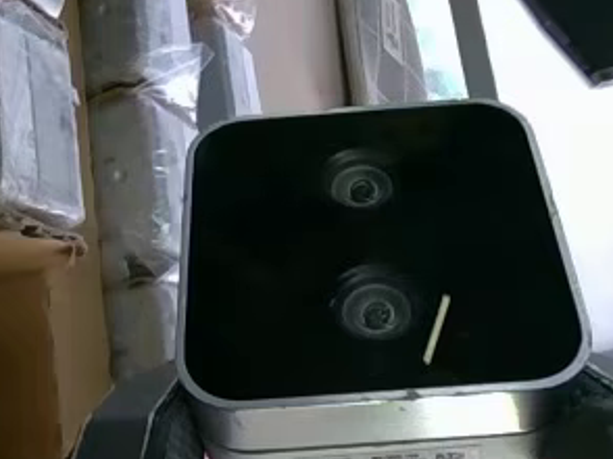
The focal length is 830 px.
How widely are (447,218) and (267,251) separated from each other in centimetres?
2.2

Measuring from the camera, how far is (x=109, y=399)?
89 mm

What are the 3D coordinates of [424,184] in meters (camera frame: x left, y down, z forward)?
(-0.015, -0.005, 0.104)

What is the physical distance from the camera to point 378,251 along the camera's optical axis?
0.099m

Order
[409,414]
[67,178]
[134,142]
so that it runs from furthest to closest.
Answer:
[134,142], [67,178], [409,414]

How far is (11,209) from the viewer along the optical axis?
0.148 metres

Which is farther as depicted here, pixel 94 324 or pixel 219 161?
pixel 94 324

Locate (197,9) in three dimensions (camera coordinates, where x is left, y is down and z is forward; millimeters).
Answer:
(34, -67, 262)

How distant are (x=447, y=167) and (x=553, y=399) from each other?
1.32 inches

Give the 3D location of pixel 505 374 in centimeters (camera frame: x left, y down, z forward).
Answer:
(-2.1, 1.6, 8.8)

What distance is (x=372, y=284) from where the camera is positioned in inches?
3.78

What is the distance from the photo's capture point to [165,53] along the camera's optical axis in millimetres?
216

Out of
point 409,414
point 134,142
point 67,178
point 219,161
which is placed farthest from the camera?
point 134,142

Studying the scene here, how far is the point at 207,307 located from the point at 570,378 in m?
0.041

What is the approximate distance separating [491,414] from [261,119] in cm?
4.9

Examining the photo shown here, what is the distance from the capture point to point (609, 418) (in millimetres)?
78

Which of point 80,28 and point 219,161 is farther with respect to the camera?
point 80,28

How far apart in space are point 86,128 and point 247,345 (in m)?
0.123

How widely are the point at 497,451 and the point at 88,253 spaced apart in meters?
0.117

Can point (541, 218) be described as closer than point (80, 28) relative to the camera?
Yes

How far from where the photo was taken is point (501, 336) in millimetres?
89

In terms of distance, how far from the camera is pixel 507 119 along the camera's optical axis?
4.26 inches

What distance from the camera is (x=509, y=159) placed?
105 mm
